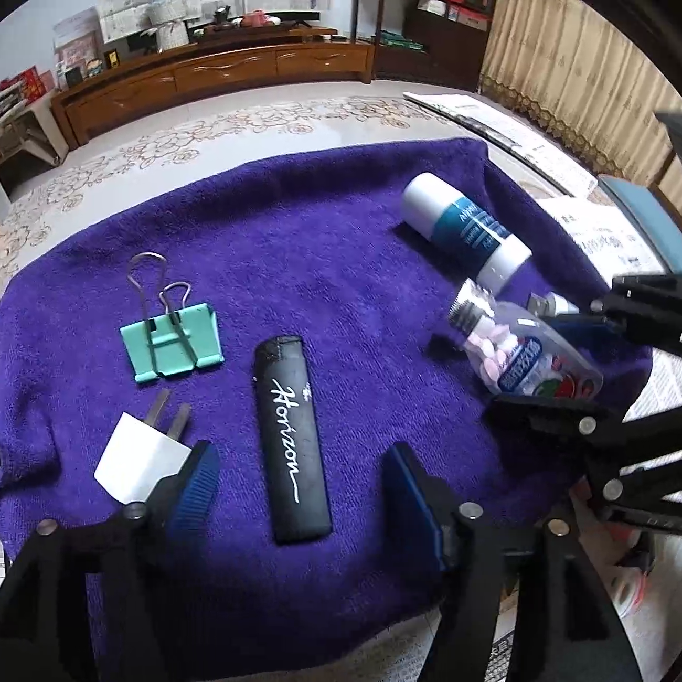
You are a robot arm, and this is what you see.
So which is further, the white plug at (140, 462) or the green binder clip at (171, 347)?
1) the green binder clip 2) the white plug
1
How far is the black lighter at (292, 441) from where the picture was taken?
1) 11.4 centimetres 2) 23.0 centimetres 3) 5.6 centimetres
1
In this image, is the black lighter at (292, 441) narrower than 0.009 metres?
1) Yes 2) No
2
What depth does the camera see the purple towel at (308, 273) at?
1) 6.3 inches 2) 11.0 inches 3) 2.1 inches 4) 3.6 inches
1
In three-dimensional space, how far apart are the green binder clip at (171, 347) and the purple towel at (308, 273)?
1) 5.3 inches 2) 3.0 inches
2
